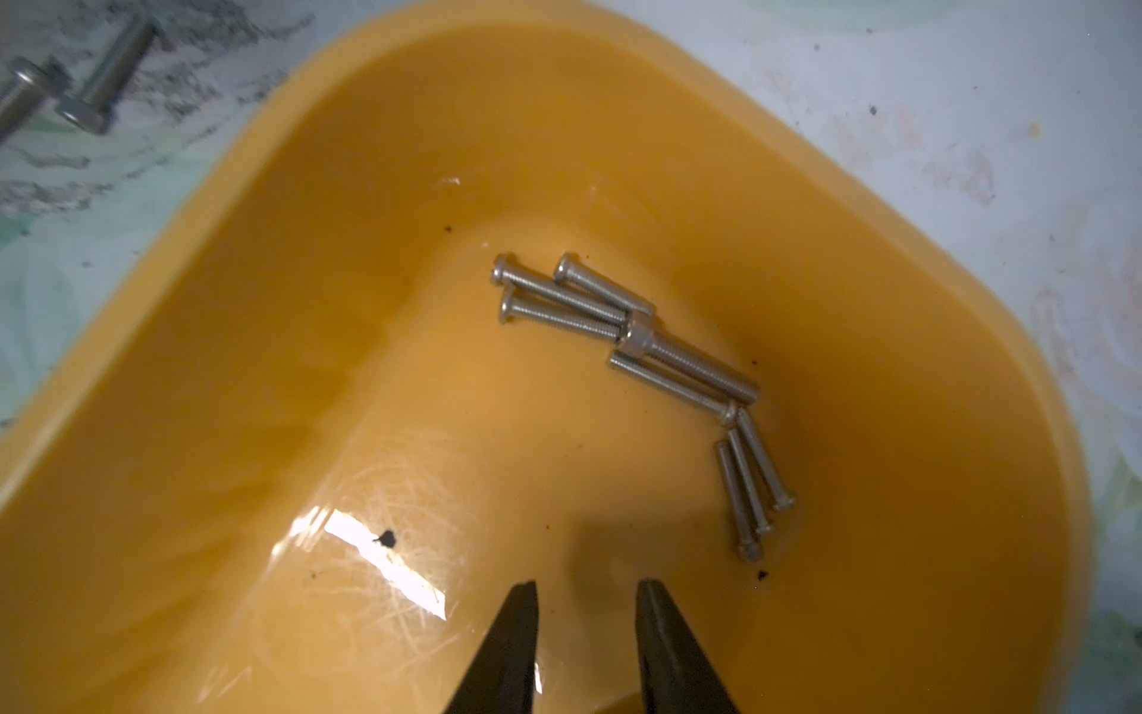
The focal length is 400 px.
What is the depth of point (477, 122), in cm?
8.6
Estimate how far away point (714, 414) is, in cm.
13.1
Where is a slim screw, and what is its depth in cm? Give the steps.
Pixel: (505, 271)
Edges: (494, 266), (620, 308)
Size in the image = sqrt((620 - 494)**2 + (308 - 266)**2) = 133 px
Physical size ~ 4.1 cm
Distance = focal length * physical size / size in the image = 400 * 4.1 / 133 = 12.3 cm
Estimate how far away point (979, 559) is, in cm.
8.7
